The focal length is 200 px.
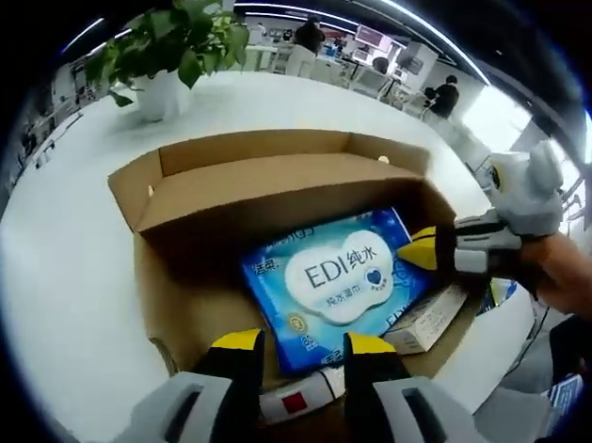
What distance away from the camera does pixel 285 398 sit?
0.319 ft

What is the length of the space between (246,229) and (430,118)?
131.67 inches

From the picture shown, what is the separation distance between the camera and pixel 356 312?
0.14m

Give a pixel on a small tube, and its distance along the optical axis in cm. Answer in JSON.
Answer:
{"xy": [294, 403], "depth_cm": 9.5}

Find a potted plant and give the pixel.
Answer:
(168,57)

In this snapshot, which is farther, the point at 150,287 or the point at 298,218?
the point at 298,218

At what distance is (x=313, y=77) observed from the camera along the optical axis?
2.18 metres

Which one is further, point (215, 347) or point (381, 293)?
point (381, 293)

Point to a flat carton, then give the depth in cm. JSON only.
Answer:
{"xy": [425, 320], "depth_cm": 11.8}

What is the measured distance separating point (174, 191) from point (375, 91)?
2757mm

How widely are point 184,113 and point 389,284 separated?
50.7 cm

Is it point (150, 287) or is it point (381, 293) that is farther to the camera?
point (381, 293)

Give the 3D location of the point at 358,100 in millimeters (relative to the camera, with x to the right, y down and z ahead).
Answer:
(251, -519, 693)

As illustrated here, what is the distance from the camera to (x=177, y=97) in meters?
0.31

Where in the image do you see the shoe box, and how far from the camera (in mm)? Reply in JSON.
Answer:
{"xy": [234, 189], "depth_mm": 135}

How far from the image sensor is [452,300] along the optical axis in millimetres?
133

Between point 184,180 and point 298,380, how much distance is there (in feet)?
0.69

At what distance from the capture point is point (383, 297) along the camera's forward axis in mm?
156

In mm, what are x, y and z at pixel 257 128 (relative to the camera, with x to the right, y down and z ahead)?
(-76, -182, 351)

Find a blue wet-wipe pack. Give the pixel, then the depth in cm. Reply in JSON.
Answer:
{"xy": [335, 281], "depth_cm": 15.7}

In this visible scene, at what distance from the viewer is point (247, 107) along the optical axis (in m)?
0.41

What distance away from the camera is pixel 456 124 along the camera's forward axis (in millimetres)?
2609
